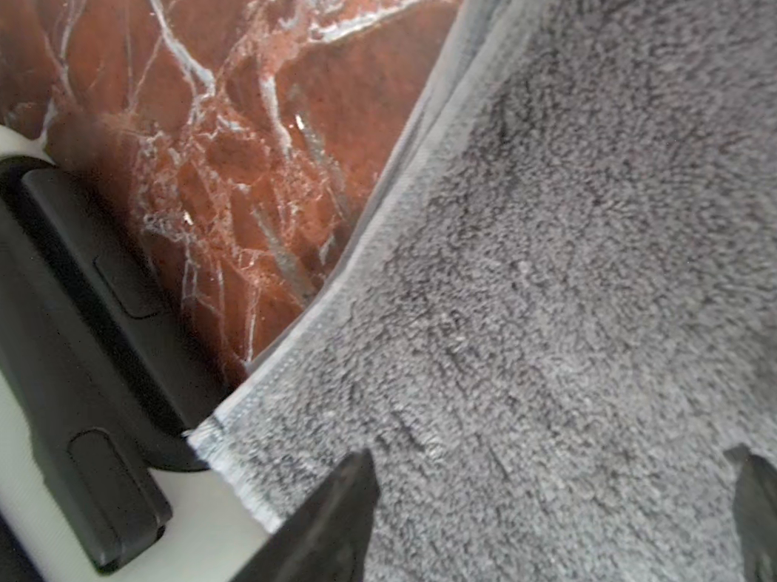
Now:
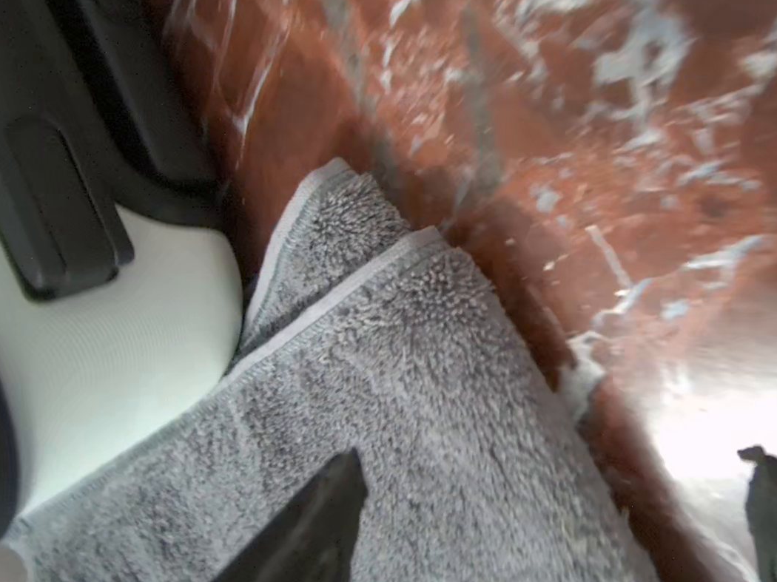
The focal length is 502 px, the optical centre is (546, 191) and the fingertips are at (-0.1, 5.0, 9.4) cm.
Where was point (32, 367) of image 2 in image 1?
out of view
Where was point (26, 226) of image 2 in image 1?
[87, 518]
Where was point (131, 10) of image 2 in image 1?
[152, 303]
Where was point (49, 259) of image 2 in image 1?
[107, 539]
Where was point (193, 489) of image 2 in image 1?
out of view
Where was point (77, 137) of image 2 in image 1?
[117, 431]
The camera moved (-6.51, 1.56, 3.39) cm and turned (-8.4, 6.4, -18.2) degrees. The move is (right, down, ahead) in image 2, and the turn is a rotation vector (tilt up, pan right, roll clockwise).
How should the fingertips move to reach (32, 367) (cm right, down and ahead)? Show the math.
Match in image 1: out of view, so can't triangulate
Depth: about 13.2 cm
Right of the camera: about -13.6 cm
Down from the camera: about 4.3 cm
From the fingertips = (right, down, depth) - fingertips = (-13.6, 4.3, 13.2) - (-0.1, 5.0, 9.4) = (-13.5, -0.7, 3.8) cm
If I closed now, would that point be between the fingertips? no
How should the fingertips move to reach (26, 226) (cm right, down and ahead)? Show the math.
Match in image 1: (87, 518)
Lens distortion: small
Without the rotation = (87, 518) rotated by (8.4, -6.4, 18.2) degrees = (-69, 284)
Parallax in x = -69 - 26 = -95 px
Pixels from centre = -69 - 546 = -615 px
Depth = (focal length * move right - pixels from centre * move ahead) / parallax = (502 * (-6.51) - (-615) * 3.39) / (-95) = (-3268.02 - (-2084.85)) / (-95) = -1183.17 / (-95) = 12.5 cm
Right of the camera = (x - centre x) * depth / focal length = (26 - 546) * 12.5 / 502 = -12.9 cm
Down from the camera = (y - centre y) * depth / focal length = (226 - 191) * 12.5 / 502 = 0.9 cm
From the fingertips = (right, down, depth) - fingertips = (-12.9, 0.9, 12.5) - (-0.1, 5.0, 9.4) = (-12.8, -4.1, 3.1) cm
If I closed now, would that point be between the fingertips? no
